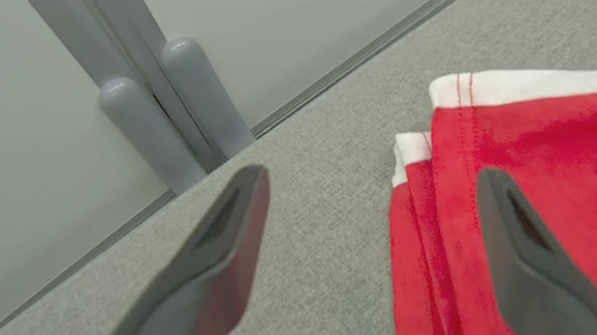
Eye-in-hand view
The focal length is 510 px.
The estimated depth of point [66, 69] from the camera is 430 mm.
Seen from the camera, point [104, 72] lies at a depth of 451 mm.
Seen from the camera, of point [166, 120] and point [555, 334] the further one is point [166, 120].
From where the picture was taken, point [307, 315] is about 177 mm away.
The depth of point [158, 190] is 561 mm.
